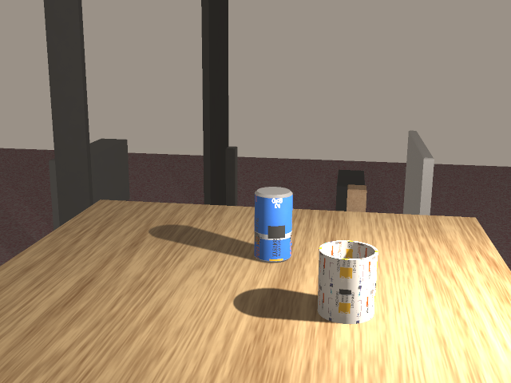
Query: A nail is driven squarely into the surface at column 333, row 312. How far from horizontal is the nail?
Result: 1°
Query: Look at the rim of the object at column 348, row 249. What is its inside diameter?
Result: 7.4 cm
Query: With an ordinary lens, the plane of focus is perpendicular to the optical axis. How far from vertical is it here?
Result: 14°
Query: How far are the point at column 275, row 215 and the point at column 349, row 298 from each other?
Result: 25.5 cm
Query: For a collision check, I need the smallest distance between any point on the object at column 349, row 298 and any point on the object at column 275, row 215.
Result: 17.1 cm
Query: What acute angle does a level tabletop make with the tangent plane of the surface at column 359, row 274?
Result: 90°
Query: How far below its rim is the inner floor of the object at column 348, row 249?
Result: 9.2 cm
